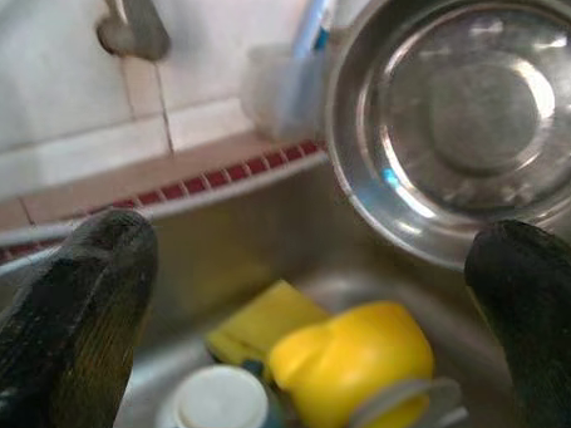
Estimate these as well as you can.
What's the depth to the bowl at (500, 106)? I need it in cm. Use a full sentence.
The range from the camera to the bowl at (500, 106) is 22.2 cm.
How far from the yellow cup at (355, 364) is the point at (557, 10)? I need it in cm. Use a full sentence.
The vector from the point at (557, 10) to the yellow cup at (355, 364) has a length of 22.0 cm.
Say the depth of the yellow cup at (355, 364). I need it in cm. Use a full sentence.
The z-distance from the camera to the yellow cup at (355, 364) is 31.8 cm.
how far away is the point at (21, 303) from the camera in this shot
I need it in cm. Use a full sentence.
The point at (21, 303) has a depth from the camera of 6.8 cm.
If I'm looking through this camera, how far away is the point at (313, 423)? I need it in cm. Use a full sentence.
The range from the camera to the point at (313, 423) is 32.9 cm.
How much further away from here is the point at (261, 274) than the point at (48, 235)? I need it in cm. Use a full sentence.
The additional distance from the camera to the point at (261, 274), beyond the point at (48, 235), is 12.1 cm.
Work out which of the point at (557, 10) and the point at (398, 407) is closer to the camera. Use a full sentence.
The point at (557, 10) and the point at (398, 407) differ in depth, and the closer of them is the point at (557, 10).
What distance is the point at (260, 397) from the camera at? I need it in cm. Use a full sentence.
The distance between the lens and the point at (260, 397) is 30.0 cm.
